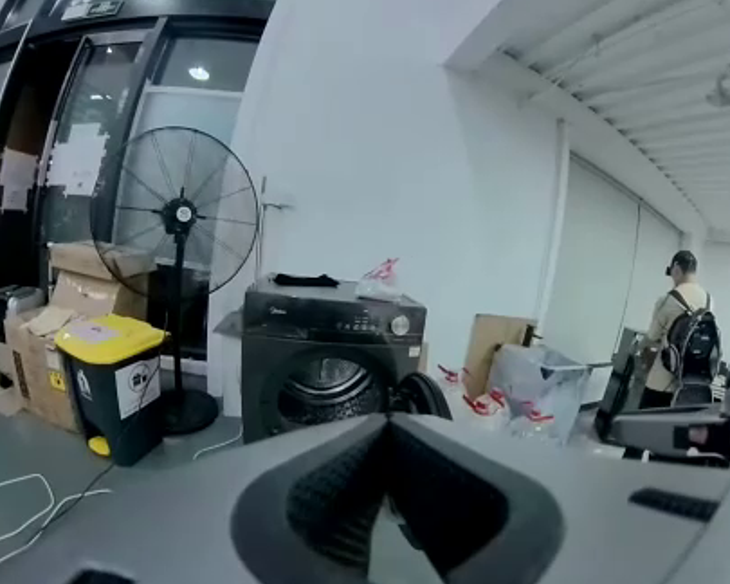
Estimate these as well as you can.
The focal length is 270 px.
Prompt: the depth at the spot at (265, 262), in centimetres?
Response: approx. 148.1 cm

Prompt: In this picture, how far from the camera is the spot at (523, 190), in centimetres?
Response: approx. 178.8 cm

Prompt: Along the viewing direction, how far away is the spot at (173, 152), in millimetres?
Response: approx. 1222 mm

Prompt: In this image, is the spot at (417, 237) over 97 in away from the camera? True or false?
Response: false

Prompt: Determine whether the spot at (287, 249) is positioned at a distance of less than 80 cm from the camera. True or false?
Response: false

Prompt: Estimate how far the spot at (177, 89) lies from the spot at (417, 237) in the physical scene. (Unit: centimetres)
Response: approx. 200.9 cm

